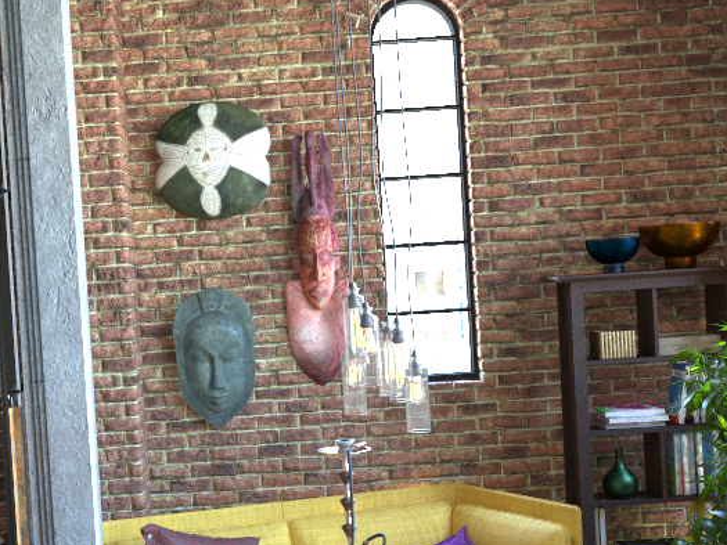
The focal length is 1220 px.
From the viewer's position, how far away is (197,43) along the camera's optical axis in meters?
5.50

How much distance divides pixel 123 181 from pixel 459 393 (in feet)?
5.86

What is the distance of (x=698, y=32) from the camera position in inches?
225

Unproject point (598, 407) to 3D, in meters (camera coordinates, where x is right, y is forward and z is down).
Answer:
(1.05, 5.67, 0.61)

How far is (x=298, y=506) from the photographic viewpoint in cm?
531

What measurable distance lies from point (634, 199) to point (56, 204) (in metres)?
2.82

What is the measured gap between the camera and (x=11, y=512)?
12.0 ft

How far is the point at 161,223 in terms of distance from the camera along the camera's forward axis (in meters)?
5.47

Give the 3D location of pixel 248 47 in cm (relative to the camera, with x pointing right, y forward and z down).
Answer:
(-52, 551, -101)

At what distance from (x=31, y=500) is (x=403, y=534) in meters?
1.90

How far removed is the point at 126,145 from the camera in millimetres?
5338

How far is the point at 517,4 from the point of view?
5.65 meters

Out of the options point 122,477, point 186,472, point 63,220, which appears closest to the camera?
point 63,220

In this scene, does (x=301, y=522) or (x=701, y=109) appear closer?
(x=301, y=522)

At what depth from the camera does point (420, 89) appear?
5722 millimetres

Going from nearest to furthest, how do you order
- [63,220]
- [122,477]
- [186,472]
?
[63,220], [122,477], [186,472]

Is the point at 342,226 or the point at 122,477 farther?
the point at 342,226

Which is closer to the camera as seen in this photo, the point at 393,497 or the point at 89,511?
the point at 89,511

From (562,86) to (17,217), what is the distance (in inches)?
108

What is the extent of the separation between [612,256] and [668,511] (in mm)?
1249

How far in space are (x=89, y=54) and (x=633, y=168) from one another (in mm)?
2465

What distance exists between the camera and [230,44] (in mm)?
5502

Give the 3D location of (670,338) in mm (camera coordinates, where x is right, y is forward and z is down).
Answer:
(1289, 5407, 283)
